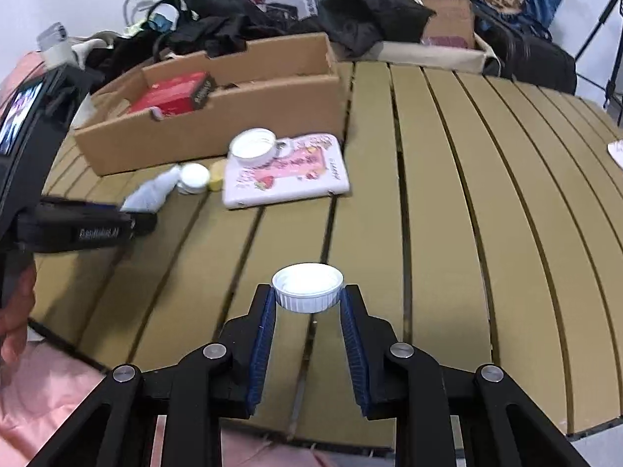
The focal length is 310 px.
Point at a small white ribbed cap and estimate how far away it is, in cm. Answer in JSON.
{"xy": [308, 287], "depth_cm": 11.8}
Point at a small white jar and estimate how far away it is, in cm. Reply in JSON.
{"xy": [194, 177], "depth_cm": 27.4}
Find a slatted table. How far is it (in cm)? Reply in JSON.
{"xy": [487, 225], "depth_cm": 21.6}
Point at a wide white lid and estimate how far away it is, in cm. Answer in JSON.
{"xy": [254, 144], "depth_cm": 25.9}
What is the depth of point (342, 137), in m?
0.298
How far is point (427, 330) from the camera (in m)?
0.167
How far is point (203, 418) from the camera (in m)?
0.054
